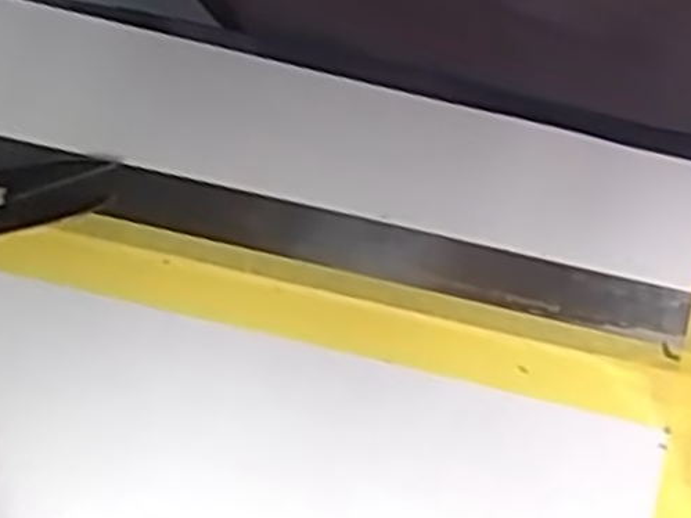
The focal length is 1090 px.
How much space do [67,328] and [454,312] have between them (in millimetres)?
109

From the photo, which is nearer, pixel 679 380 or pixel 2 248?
pixel 679 380

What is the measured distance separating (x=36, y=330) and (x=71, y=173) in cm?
4.7

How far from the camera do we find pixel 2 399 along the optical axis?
310mm

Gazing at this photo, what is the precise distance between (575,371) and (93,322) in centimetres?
13.6

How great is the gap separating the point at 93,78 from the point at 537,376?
16.5 centimetres

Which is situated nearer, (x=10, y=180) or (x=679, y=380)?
(x=679, y=380)

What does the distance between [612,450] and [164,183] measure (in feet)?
0.497

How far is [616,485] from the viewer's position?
0.918 ft

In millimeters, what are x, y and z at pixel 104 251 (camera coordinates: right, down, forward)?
(-67, -1, 331)

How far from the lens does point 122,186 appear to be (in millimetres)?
333

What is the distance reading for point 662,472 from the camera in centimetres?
27.9

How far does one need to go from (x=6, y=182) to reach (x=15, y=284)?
29 mm

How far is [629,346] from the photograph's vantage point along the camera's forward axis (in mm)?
297

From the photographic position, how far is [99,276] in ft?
1.080

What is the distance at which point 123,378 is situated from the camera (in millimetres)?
314

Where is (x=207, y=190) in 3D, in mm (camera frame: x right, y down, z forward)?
(-39, -19, 334)

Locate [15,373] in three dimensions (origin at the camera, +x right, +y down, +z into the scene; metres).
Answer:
(-0.088, 0.032, 0.316)

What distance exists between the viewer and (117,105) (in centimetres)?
35.0

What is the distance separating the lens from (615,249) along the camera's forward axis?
31.9 centimetres
